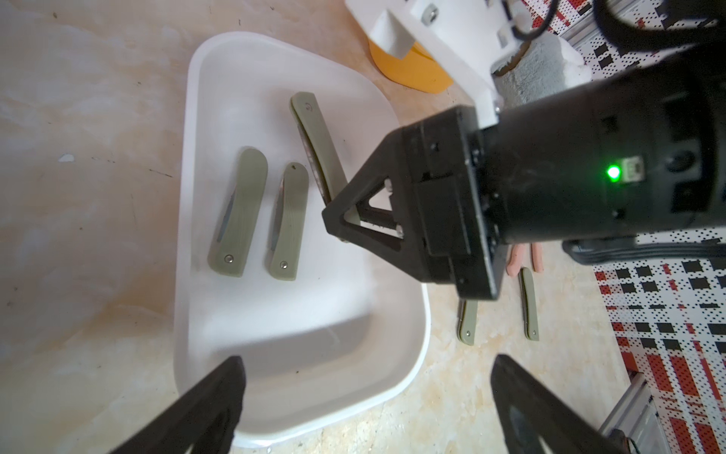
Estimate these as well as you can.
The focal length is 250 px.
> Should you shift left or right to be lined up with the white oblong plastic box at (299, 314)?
Left
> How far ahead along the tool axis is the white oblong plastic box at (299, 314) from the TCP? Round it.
10 cm
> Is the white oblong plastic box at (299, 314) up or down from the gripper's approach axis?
Down
